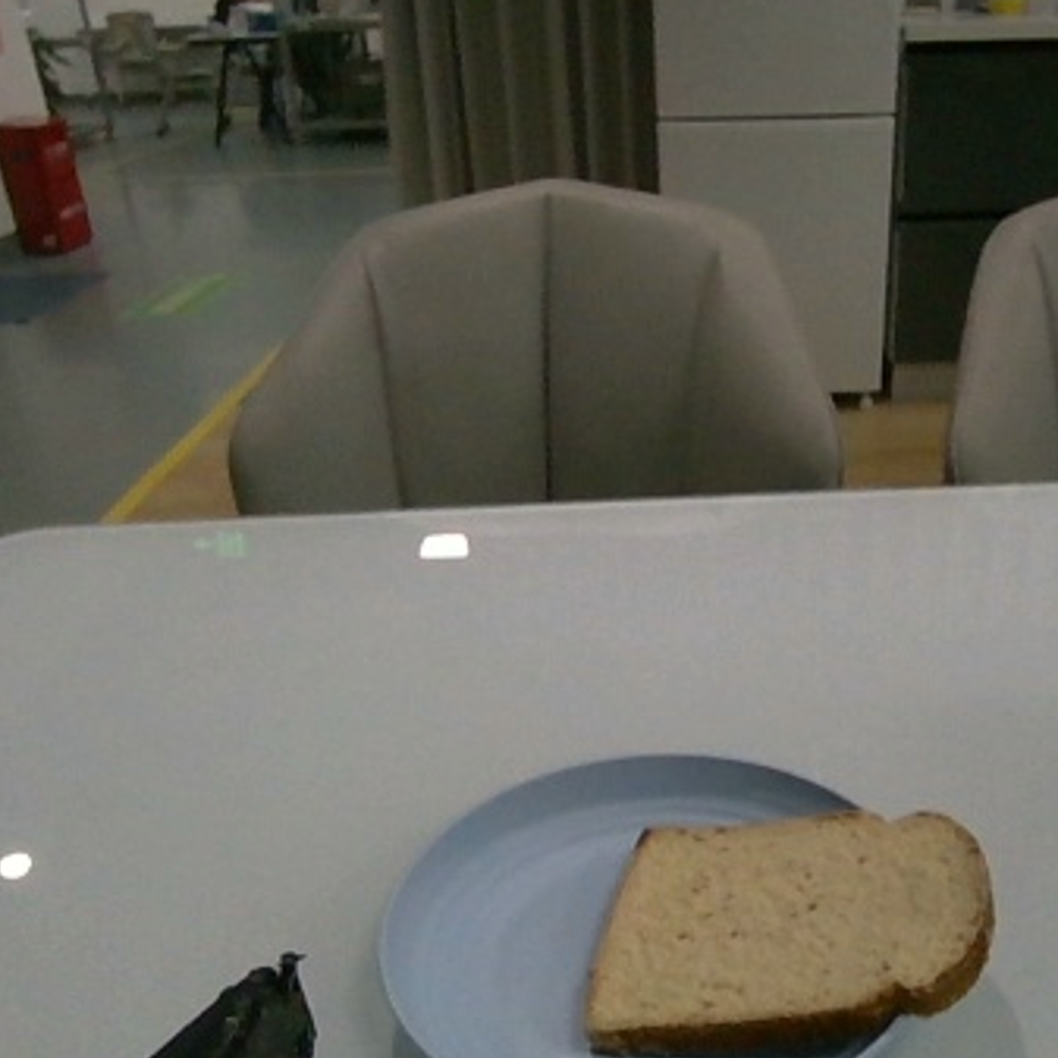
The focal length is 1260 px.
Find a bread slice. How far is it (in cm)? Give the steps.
Location: (761, 940)
Edges: (597, 950), (992, 920)
Size in pixels = √((992 - 597)² + (950 - 920)²) = 396 px
Physical size ≈ 13.5 cm
Distance from the camera = focal length · physical size / size in pixels = 1260 · 13.5 / 396 = 43.0 cm
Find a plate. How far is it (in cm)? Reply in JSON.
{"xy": [494, 918], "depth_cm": 47.8}
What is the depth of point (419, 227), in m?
0.993
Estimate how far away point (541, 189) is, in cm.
102.2
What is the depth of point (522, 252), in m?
1.004
